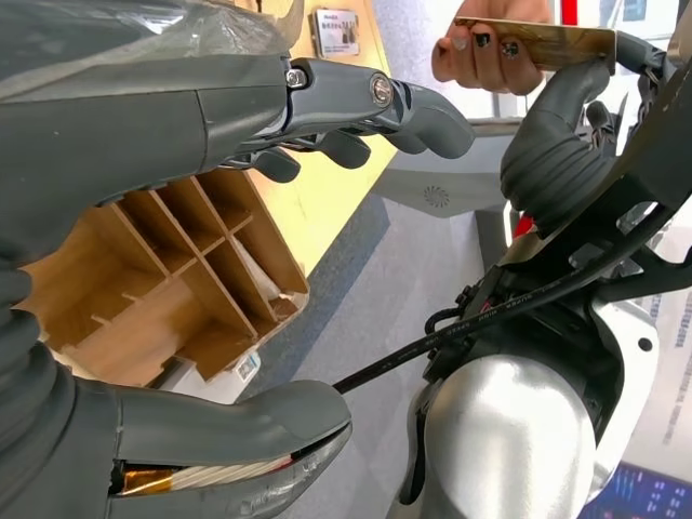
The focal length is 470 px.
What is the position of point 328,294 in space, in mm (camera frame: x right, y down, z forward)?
(-64, 127, 1680)

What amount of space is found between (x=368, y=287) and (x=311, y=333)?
15.10 inches

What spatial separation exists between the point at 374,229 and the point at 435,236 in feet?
2.131

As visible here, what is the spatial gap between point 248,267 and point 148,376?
135mm

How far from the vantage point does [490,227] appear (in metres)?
2.978

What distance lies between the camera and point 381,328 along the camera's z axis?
2048mm

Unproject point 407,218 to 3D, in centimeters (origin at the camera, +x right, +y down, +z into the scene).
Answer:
(28.2, -18.6, 215.1)

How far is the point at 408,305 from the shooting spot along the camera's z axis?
2258 millimetres

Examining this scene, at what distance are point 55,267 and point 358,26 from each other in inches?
18.56

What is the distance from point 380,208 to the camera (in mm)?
1930

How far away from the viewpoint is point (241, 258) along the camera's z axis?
32.0 cm

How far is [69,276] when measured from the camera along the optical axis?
0.298 m

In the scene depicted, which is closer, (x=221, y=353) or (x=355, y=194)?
(x=221, y=353)

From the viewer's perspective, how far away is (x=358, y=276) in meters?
1.837

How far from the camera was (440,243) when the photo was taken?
2527 millimetres

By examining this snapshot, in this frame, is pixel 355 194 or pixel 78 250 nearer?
pixel 78 250

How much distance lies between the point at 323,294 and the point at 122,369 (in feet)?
4.270

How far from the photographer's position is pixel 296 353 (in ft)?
5.153

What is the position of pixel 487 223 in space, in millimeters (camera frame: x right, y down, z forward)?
(899, -230, 2966)

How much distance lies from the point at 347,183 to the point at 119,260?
346 mm
